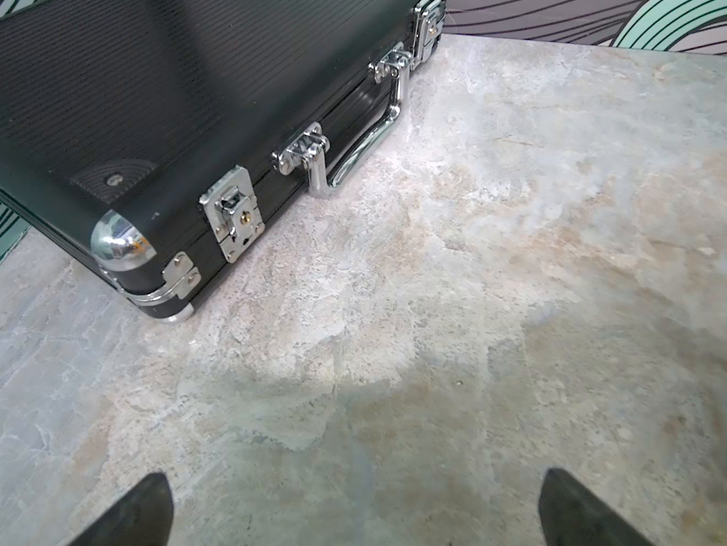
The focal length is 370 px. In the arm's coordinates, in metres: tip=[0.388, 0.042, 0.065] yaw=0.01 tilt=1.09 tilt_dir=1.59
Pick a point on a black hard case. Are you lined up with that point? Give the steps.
Black hard case: at (153, 107)
Where the gripper would land, going straight down: (357, 507)
Gap right in the image ≈ -0.096 m
Gap up in the image ≈ 0.147 m
Image right, in the arm's axes = (cos(yaw), sin(yaw)) = (cos(0.01), sin(0.01)) = (1.000, 0.010)
Image up, in the arm's axes = (-sin(yaw), cos(yaw)) = (-0.010, 1.000)
Move = gap right × image right + gap up × image up = -0.096 × (1.000, 0.010) + 0.147 × (-0.010, 1.000) = (-0.097, 0.146) m
Goal = tip + move = (0.388, 0.042) + (-0.097, 0.146) = (0.291, 0.188) m
Length of the move = √((-0.097)² + 0.146²) = 0.175 m
Lined up (within 0.02 m)? 0.175 ≥ 0.02, so no
